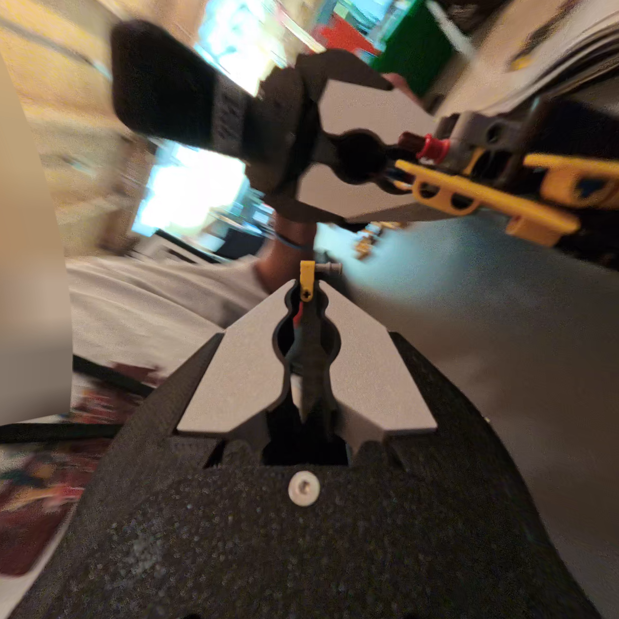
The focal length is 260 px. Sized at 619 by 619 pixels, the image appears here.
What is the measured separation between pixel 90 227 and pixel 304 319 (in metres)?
5.160

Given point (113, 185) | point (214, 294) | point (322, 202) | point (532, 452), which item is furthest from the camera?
point (113, 185)

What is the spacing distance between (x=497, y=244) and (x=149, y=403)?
211mm

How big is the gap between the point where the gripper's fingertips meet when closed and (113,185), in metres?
5.504

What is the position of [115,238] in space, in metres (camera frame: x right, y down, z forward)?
(-3.406, -1.247, 4.554)

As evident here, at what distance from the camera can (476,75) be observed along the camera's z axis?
31.5 cm

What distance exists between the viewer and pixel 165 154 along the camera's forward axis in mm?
4340

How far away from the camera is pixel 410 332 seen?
0.684ft

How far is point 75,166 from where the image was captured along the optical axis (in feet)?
11.236

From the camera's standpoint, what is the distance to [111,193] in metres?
4.219

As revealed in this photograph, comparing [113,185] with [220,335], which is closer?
[220,335]

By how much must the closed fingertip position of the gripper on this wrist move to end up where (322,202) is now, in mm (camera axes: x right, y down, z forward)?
(9, -50, 7)

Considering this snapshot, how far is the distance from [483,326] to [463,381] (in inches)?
1.41

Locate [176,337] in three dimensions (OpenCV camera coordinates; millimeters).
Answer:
(-166, 35, 325)

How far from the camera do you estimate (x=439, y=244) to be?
22.9 centimetres

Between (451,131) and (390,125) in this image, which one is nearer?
(451,131)

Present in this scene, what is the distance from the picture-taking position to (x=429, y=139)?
3.28 inches

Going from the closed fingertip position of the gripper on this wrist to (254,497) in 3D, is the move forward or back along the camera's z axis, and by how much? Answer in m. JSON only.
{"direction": "back", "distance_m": 0.104}

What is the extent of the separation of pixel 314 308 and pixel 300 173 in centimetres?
21.5

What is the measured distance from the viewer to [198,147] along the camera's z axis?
6.29 inches

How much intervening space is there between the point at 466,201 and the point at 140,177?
18.296ft

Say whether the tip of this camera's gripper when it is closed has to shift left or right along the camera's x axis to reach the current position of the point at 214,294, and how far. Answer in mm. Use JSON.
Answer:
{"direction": "left", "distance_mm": 144}

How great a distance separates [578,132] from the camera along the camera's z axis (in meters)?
0.048

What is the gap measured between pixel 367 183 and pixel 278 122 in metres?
0.077

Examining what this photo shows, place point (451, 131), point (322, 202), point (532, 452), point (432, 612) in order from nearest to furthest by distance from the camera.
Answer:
1. point (432, 612)
2. point (451, 131)
3. point (532, 452)
4. point (322, 202)

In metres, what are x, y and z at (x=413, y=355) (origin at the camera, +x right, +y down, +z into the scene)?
(0.034, 0.015, 0.085)

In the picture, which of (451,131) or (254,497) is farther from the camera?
(451,131)
